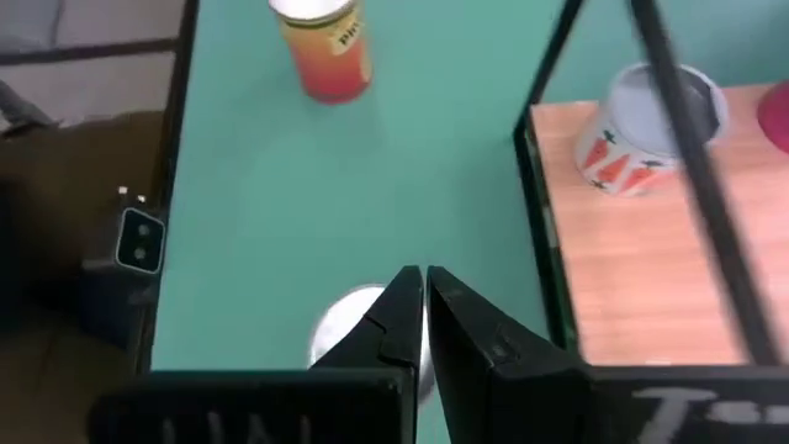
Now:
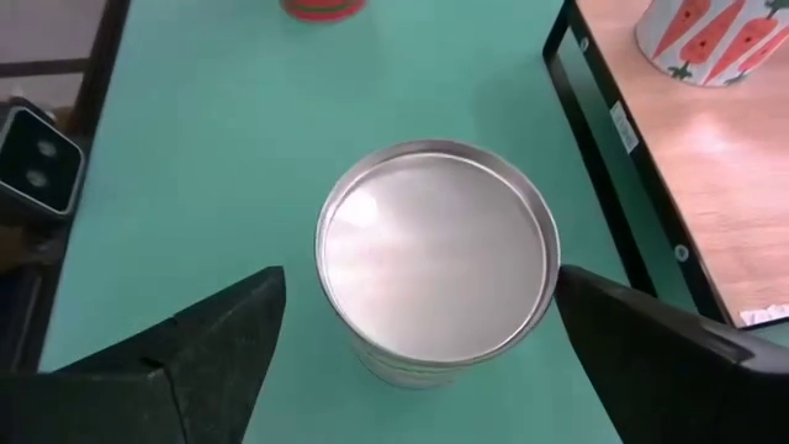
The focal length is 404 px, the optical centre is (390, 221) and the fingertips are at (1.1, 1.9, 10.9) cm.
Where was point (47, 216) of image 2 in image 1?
[147, 276]
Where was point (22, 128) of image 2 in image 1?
[130, 222]
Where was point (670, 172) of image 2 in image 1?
[574, 271]
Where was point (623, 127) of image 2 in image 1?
[549, 226]
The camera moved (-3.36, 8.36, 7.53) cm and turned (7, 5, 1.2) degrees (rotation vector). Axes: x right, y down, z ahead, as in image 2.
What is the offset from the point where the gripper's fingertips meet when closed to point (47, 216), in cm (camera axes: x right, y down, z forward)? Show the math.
Same point in image 1: (147, 276)
Lens distortion: small
Without the rotation = (147, 276) rotated by (-7, -5, -1.2) degrees = (91, 338)
Disparity in y = 338 − 216 = 122 px
Pixels from centre = 338 − 221 = 117 px
Depth = (focal length × move down − pixels from centre × move ahead) / disparity = (404 × 8.36 − 117 × 7.53) / 122 = (3377.44 − 881.01) / 122 = 2496.43 / 122 = 20.5 cm
Right of the camera ≈ -17.7 cm
Down from the camera ≈ -0.2 cm
From the fingertips = (right, down, depth) − fingertips = (-17.7, -0.2, 20.5) − (1.1, 1.9, 10.9) = (-18.8, -2.1, 9.6) cm
Between the fingers? no
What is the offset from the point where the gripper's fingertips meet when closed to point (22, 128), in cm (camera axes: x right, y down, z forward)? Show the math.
Same point in image 1: (130, 222)
Lens distortion: small
Without the rotation = (130, 222) rotated by (-7, -5, -1.2) degrees = (75, 280)
Disparity in y = 280 − 128 = 152 px
Pixels from centre = 280 − 221 = 59 px
Depth = (focal length × move down − pixels from centre × move ahead) / disparity = (404 × 8.36 − 59 × 7.53) / 152 = (3377.44 − 444.27) / 152 = 2933.17 / 152 = 19.3 cm
Right of the camera ≈ -17.8 cm
Down from the camera ≈ -4.5 cm
From the fingertips = (right, down, depth) − fingertips = (-17.8, -4.5, 19.3) − (1.1, 1.9, 10.9) = (-18.9, -6.4, 8.4) cm
Between the fingers? no
